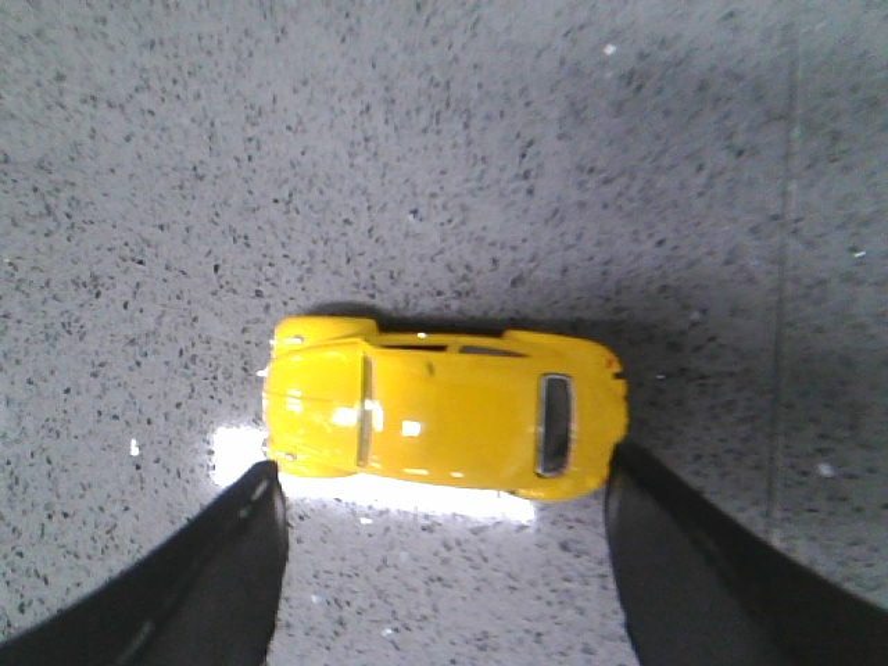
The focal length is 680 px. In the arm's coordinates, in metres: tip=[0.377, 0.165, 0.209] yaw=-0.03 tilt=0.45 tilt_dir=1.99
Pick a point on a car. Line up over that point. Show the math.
Car: pixel (519, 412)
Where the gripper would land: (501, 453)
Offset right in the picture ≈ 0.005 m
Offset up in the picture ≈ 0.010 m
Picture right, in the arm's axes = (cos(yaw), sin(yaw)) = (cos(-0.03), sin(-0.03)) = (1.000, -0.030)
Picture up, in the arm's axes = (-sin(yaw), cos(yaw)) = (0.030, 1.000)
Move = offset right × picture right + offset up × picture up = 0.005 × (1.000, -0.030) + 0.010 × (0.030, 1.000) = (0.005, 0.010) m
Goal = tip + move = (0.377, 0.165) + (0.005, 0.010) = (0.382, 0.175) m
Distance to move = √(0.005² + 0.010²) = 0.011 m
Lined up before moving (within 0.02 m)? 0.011 < 0.02, so yes
